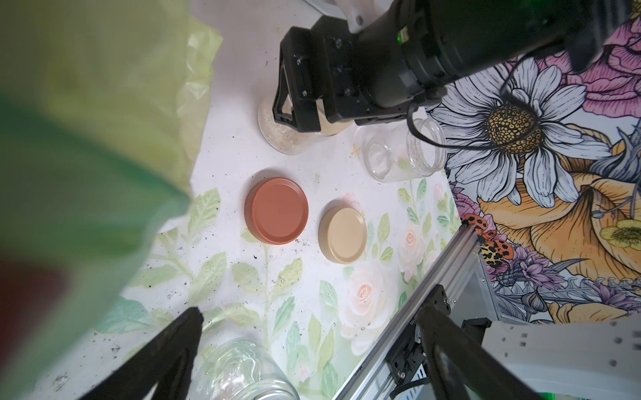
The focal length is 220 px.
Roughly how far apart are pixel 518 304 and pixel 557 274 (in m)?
0.14

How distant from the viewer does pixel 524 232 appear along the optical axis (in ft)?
1.71

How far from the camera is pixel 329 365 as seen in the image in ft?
1.07

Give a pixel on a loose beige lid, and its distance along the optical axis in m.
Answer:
(343, 235), 0.339 m

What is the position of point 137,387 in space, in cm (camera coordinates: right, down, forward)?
(-4.9, 5.1, 6.3)

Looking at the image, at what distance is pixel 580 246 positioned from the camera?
45.5 centimetres

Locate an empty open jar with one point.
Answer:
(243,370)

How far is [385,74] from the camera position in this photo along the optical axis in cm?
15.9

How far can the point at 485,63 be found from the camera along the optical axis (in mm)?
131

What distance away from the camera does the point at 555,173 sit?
1.456 ft

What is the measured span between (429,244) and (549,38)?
0.43 metres

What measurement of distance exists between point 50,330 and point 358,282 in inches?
13.63

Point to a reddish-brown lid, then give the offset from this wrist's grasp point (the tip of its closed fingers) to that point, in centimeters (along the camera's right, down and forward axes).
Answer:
[276, 210], offset (-4.7, -3.1, 18.8)

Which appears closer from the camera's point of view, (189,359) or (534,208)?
(189,359)

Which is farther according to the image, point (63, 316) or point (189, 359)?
point (63, 316)

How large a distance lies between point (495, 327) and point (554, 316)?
37.6 cm

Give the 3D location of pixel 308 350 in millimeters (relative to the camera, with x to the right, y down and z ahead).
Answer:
(-6, 203, 311)

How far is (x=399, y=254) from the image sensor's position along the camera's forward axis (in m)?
0.43

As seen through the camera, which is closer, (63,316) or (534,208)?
(63,316)

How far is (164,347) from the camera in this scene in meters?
0.07
